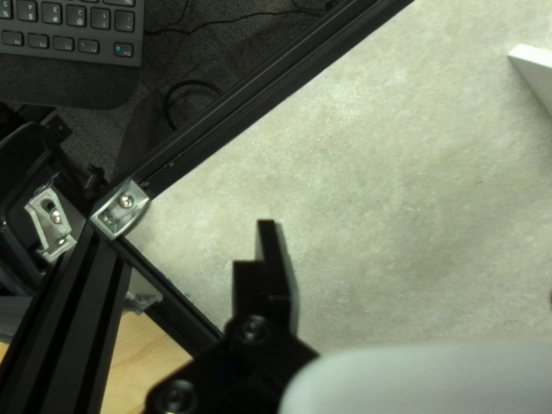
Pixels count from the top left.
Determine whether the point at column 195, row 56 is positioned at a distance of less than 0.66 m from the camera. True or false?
false
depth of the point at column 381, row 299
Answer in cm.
approximately 36.2 cm
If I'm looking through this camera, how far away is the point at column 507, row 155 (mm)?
approximately 328 mm
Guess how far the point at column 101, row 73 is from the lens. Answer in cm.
approximately 42.1 cm
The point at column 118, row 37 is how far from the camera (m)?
approximately 0.406 m
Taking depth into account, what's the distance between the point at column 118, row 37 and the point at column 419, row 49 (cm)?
approximately 24.2 cm
